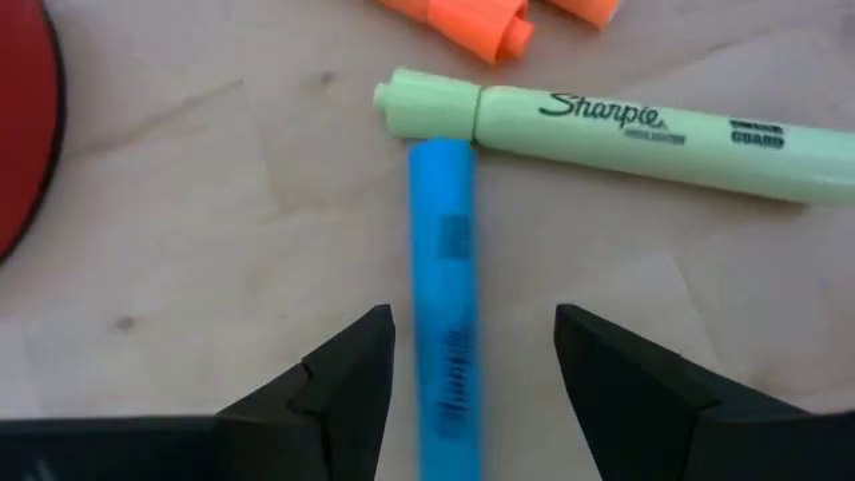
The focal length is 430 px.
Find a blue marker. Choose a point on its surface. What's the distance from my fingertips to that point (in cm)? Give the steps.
Where the fingertips would meet: pixel (471, 321), depth ~ 11.0 cm
Blue marker: pixel (441, 267), depth ~ 11.0 cm
Forward = object depth - fingertip depth = 11.0 - 11.0 = 0.0 cm
Right of the fingertips ~ -0.7 cm
Down from the fingertips ~ -1.3 cm
Total distance = sqrt(forward**2 + right**2 + down**2) = sqrt(0.0**2 + (-0.7)**2 + (-1.3)**2) = 1.5 cm
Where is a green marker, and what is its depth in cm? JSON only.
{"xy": [615, 131], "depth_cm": 11.0}
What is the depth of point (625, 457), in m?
0.075
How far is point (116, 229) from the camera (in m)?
0.140
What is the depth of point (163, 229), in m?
0.138
